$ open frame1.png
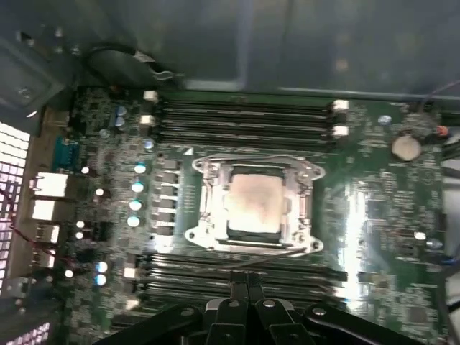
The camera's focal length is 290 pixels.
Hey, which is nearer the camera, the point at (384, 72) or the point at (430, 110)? the point at (384, 72)
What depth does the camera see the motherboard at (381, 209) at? 22.0 centimetres
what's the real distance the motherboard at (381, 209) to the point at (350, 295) 7.0 centimetres
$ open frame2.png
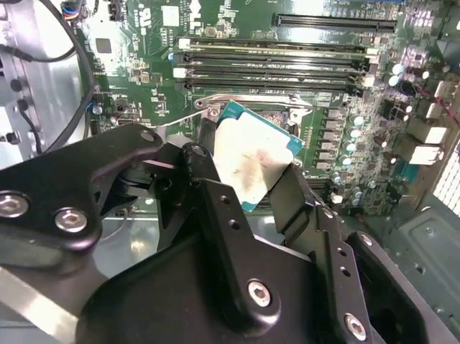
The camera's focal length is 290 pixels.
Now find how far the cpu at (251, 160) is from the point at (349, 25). 15.1 centimetres
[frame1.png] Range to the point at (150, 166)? 23.4 centimetres
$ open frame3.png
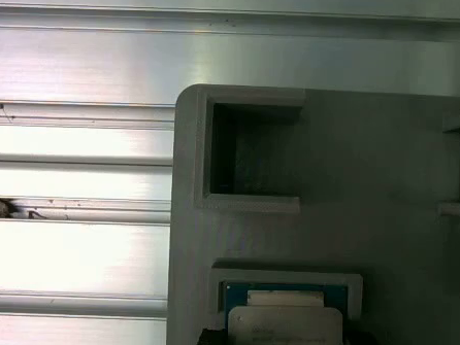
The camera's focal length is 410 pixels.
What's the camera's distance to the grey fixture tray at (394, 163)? 15.7 centimetres
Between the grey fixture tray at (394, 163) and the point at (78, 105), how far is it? 13.1 centimetres
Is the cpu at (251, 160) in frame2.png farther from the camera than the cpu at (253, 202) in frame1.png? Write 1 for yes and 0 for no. 0
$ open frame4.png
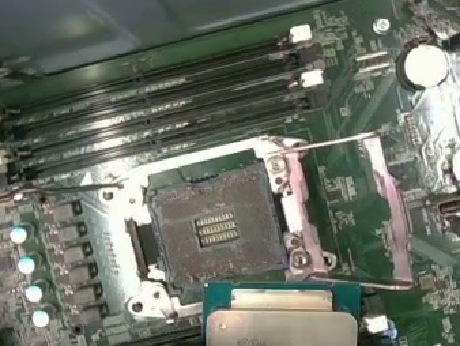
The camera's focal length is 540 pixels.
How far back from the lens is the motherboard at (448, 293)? 25.8 centimetres
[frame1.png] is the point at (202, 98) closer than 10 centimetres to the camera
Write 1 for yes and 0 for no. 0
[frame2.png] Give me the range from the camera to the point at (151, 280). 6.2 centimetres
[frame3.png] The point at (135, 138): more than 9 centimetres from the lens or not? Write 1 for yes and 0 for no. 1
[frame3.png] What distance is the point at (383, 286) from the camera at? 15.7 centimetres
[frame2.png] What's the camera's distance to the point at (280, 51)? 22.4 centimetres
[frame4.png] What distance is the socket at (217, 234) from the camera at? 25.8 centimetres
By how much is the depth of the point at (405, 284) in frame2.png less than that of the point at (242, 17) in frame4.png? 15.5 centimetres
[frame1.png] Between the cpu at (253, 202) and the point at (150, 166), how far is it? 8.9 centimetres
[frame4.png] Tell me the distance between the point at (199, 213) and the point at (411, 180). 10.3 centimetres
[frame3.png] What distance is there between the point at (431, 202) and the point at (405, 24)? 7.4 centimetres
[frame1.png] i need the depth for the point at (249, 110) 23.6 centimetres
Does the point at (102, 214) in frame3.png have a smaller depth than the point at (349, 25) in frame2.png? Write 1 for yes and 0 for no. 1
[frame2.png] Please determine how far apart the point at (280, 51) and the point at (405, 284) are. 18.7 centimetres
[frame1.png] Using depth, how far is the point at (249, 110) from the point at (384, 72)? 10.1 centimetres
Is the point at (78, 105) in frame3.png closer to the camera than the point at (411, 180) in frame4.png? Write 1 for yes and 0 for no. 1
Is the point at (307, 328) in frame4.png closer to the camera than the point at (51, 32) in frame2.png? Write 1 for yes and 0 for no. 1
